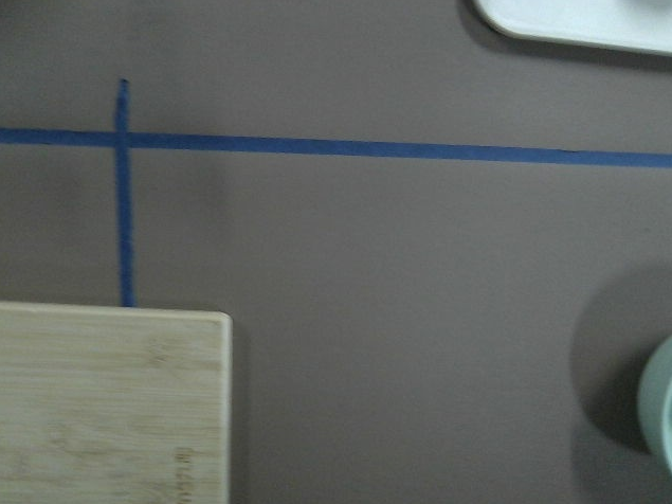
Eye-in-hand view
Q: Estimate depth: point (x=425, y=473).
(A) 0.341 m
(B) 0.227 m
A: A
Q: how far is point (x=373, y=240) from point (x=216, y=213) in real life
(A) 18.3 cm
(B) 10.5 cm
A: B
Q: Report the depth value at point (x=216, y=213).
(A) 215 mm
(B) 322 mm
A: B
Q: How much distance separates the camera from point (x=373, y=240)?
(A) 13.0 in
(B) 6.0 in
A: A
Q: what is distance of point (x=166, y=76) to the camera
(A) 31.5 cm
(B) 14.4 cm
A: A
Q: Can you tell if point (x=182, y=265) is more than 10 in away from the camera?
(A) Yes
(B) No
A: A
